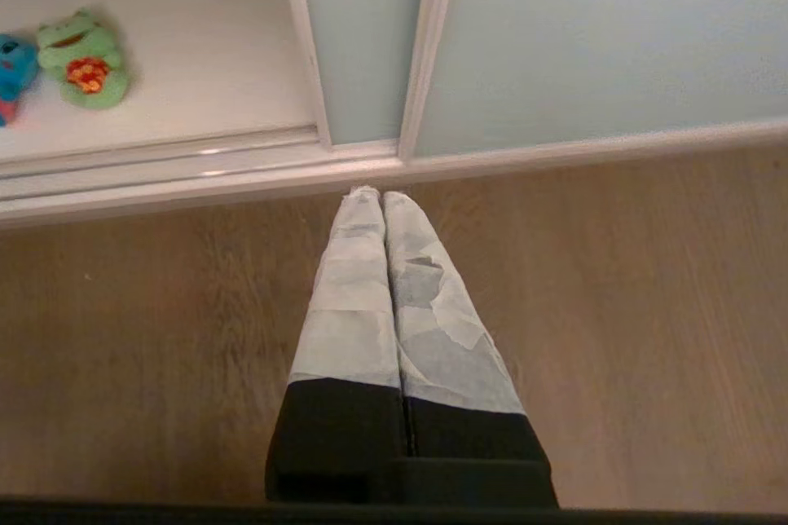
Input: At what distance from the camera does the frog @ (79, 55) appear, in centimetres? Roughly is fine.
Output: 92 centimetres.
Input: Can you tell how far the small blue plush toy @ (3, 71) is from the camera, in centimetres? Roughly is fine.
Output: 91 centimetres.
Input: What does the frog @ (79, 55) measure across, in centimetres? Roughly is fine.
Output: 13 centimetres.
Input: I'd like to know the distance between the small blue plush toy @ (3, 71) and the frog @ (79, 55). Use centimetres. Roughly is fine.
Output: 14 centimetres.
